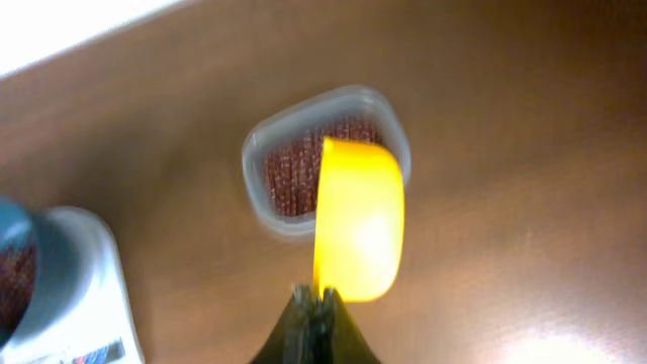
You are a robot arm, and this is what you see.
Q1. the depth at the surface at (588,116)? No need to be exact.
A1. 37 centimetres

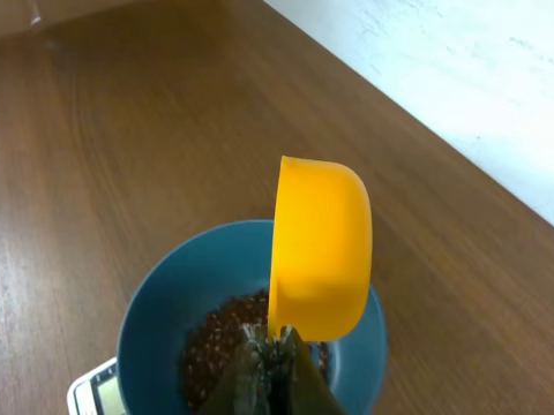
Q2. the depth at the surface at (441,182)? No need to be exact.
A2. 44 centimetres

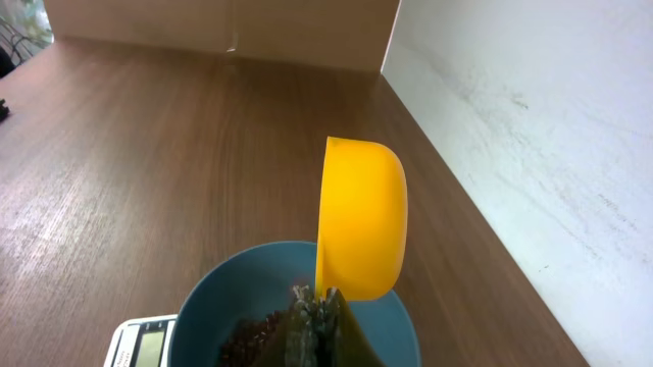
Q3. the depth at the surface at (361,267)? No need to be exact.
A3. 11 centimetres

